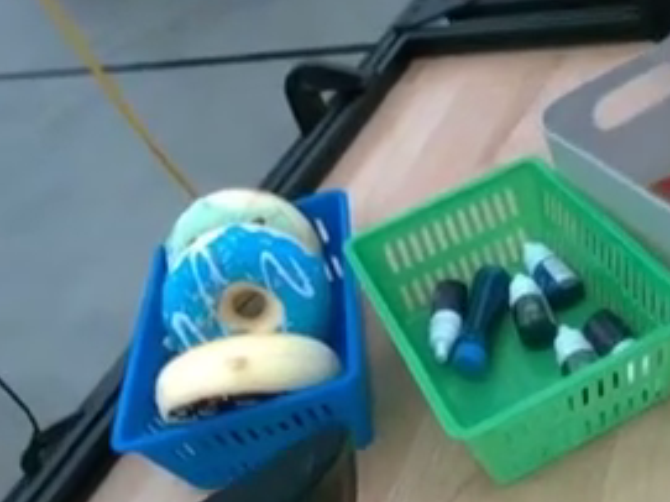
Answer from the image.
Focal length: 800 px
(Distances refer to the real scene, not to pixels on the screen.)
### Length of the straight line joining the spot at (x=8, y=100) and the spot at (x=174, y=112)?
Roughly 1.011 metres

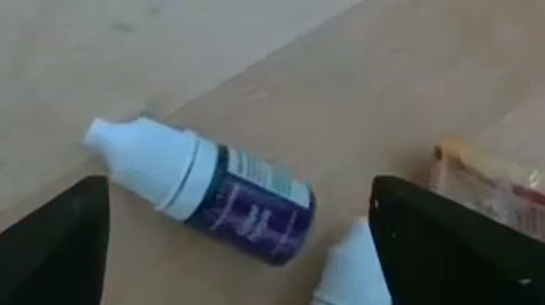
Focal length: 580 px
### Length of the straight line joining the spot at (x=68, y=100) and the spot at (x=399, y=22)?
Roughly 0.091 metres

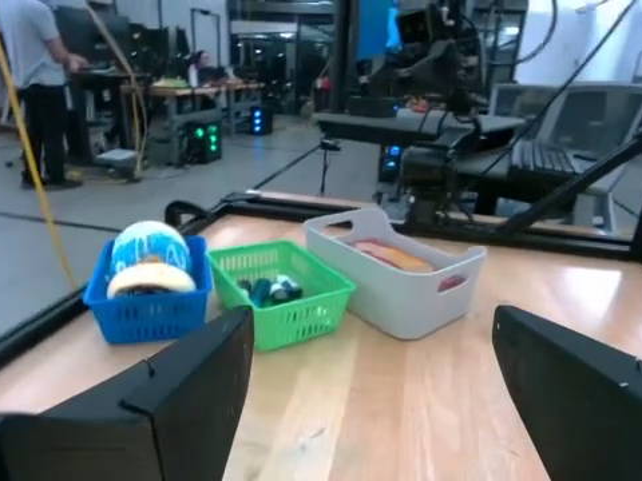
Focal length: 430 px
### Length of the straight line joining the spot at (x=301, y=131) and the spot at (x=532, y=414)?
Roughly 5.420 metres

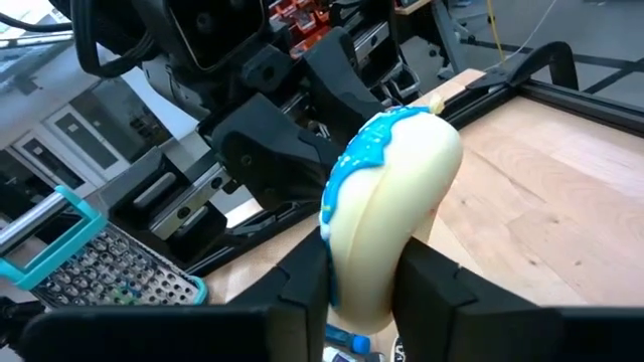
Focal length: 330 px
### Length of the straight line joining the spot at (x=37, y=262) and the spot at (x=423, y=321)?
Roughly 0.478 metres

